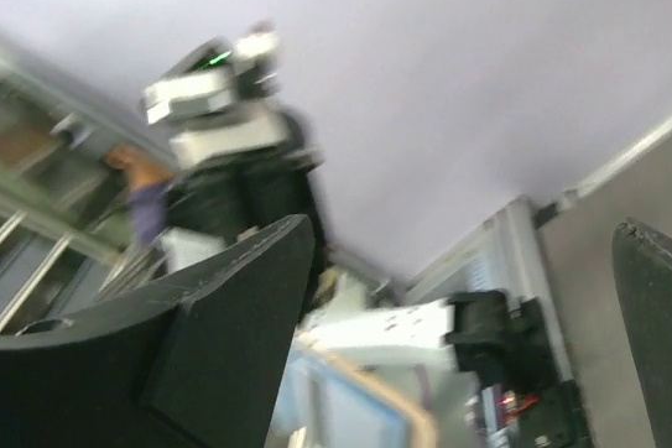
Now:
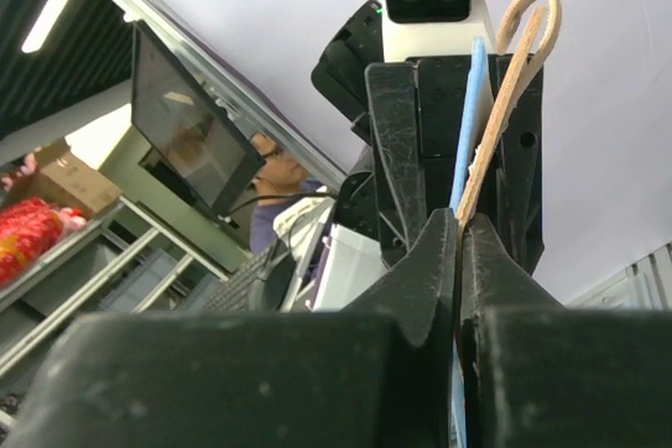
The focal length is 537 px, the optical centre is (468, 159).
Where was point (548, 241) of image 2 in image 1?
[413, 209]
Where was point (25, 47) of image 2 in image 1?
out of view
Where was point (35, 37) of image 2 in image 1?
out of view
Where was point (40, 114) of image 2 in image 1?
out of view
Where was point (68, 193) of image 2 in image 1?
out of view
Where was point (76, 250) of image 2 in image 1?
out of view
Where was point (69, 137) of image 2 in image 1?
out of view
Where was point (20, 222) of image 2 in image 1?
out of view
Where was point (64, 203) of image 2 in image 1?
out of view
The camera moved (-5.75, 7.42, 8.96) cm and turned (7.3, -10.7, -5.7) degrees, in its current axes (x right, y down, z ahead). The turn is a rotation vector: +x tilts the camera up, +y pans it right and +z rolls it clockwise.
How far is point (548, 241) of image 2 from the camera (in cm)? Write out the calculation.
In image 1: (413, 209)
Lens distortion: small
Corrected for the turn = (413, 209) rotated by (-7.3, 10.7, 5.7) degrees = (505, 278)
Disparity in x = 505 - 548 = -43 px
Pixels from centre = 505 - 468 = 37 px
Depth = (focal length × move right - pixels from centre × move ahead) / disparity = (537 × (-5.75) - 37 × 8.96) / (-43) = (-3087.75 - 331.52) / (-43) = -3419.27 / (-43) = 79.5 cm
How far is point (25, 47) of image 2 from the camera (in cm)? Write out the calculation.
In image 1: out of view, so can't triangulate
Estimated depth ≈ 321.3 cm
